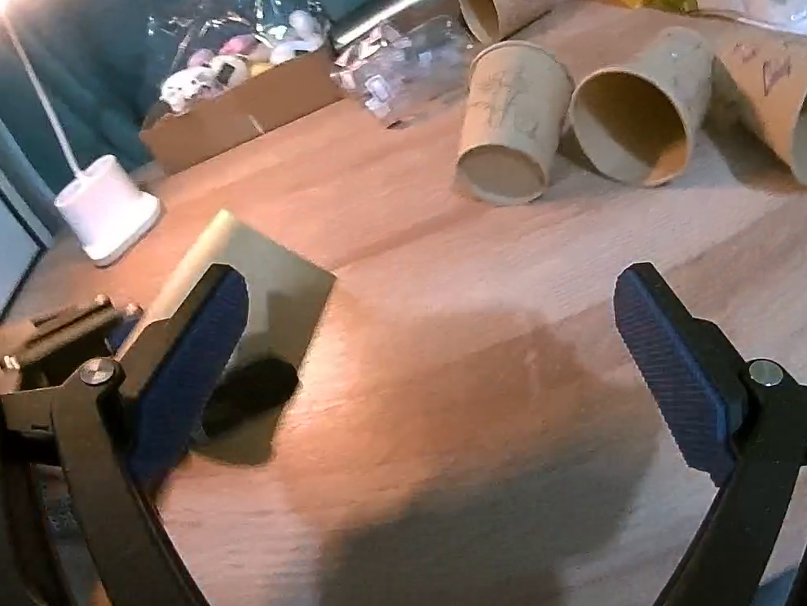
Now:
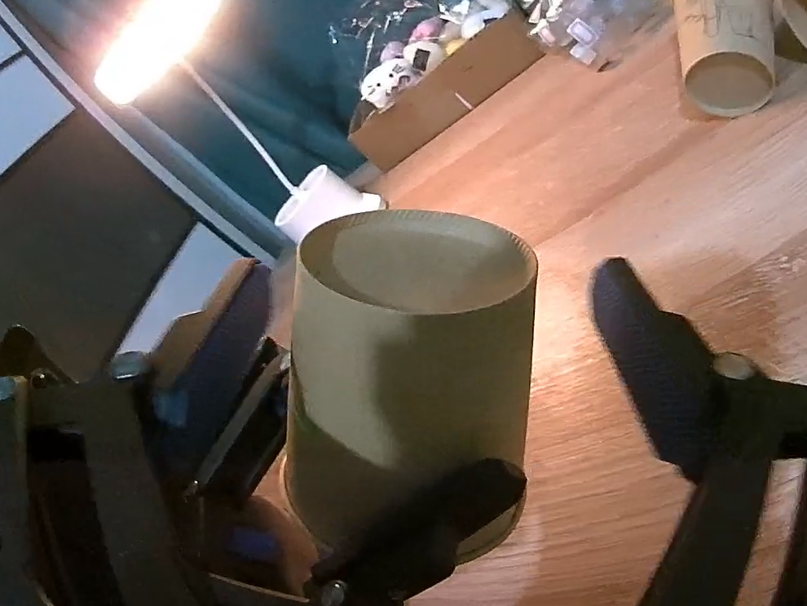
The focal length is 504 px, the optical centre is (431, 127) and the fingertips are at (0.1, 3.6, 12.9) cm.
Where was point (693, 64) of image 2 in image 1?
[469, 149]
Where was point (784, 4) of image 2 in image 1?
[575, 112]
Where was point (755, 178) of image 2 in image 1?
[509, 266]
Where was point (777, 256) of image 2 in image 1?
[514, 344]
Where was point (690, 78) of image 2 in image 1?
[465, 160]
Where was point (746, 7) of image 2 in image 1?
[536, 107]
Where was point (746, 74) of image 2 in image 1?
[520, 169]
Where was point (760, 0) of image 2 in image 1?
[552, 103]
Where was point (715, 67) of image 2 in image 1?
[491, 155]
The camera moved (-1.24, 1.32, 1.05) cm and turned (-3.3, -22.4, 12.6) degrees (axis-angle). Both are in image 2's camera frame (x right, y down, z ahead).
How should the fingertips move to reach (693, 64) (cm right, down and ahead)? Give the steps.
Match in image 1: (469, 149)
Lens distortion: too large to triangulate
Estimated depth ≈ 23.4 cm
Right of the camera ≈ 13.6 cm
Down from the camera ≈ -3.2 cm
From the fingertips = (right, down, depth) − fingertips = (13.6, -3.2, 23.4) − (0.1, 3.6, 12.9) = (13.5, -6.8, 10.5) cm
Would closing now pinch that exact spot? no
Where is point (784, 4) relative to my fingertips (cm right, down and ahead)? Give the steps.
Match in image 1: (575, 112)
Lens distortion: too large to triangulate
Estimated depth ≈ 20.9 cm
Right of the camera ≈ 18.4 cm
Down from the camera ≈ -6.4 cm
From the fingertips = (right, down, depth) − fingertips = (18.4, -6.4, 20.9) − (0.1, 3.6, 12.9) = (18.3, -10.0, 8.0) cm
Would closing now pinch that exact spot? no
